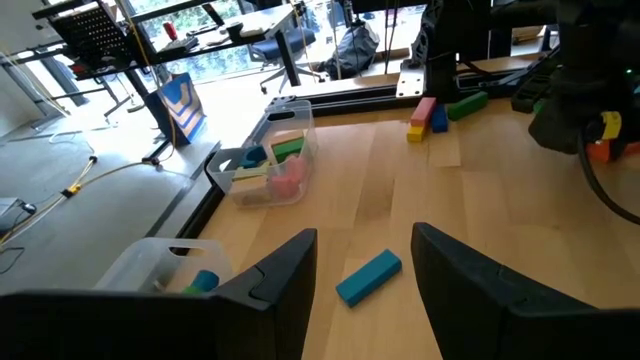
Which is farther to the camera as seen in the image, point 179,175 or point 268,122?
point 179,175

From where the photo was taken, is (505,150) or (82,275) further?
(82,275)

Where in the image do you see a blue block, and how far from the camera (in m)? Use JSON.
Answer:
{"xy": [369, 277], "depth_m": 0.352}

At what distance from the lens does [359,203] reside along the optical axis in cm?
46.4

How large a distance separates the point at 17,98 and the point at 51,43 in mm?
1119

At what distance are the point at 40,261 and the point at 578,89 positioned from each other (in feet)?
8.855

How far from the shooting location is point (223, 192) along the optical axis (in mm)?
563

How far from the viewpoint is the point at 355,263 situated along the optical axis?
15.27 inches

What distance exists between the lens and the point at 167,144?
9.321 ft

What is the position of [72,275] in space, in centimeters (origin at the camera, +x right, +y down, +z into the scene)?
(-143.1, 52.7, 182.7)

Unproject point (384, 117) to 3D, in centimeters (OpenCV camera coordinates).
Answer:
(11.9, -12.7, 62.7)

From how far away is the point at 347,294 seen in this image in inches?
13.54

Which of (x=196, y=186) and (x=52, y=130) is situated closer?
(x=196, y=186)

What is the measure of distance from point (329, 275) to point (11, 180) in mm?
4090

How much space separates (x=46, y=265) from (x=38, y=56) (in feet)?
8.888

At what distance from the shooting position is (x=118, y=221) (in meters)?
2.132

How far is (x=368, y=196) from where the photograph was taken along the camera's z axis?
0.470m

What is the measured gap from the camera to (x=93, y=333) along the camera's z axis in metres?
0.036
